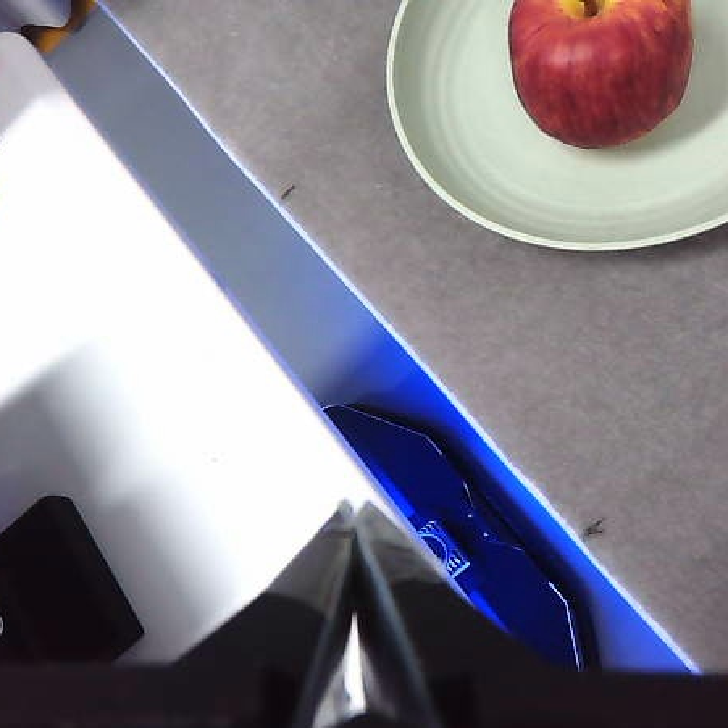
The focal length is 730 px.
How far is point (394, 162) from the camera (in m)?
0.355
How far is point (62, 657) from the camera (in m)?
0.338
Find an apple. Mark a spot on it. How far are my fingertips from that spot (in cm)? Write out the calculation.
Where the fingertips would meet: at (355, 525), depth ≈ 13.4 cm
Apple: at (599, 65), depth ≈ 26.8 cm
Ahead = object depth − fingertip depth = 26.8 − 13.4 = 13.4 cm
Right of the fingertips ≈ 8.9 cm
Down from the fingertips ≈ -14.3 cm
Distance = √(ahead² + right² + down²) = √(13.4² + 8.9² + (-14.3)²) = 21.5 cm
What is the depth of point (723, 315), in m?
0.291
